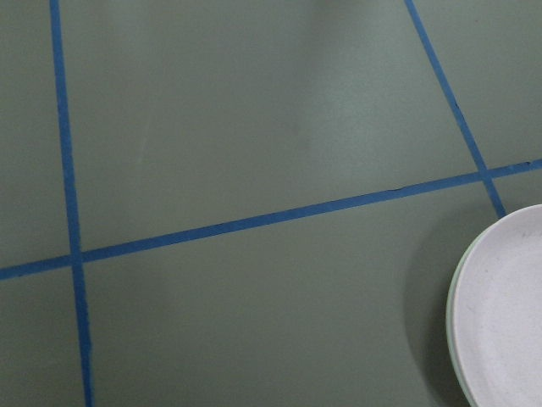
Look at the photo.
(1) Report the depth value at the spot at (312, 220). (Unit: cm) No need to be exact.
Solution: Roughly 37 centimetres
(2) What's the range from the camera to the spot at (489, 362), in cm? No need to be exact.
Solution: Roughly 34 centimetres
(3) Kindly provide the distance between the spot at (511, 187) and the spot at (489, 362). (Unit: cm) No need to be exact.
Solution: Roughly 17 centimetres
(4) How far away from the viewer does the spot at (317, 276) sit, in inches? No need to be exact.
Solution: Roughly 14 inches
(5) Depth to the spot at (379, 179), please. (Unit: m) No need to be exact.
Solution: Roughly 0.39 metres
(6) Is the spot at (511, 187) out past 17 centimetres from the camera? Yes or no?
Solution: Yes
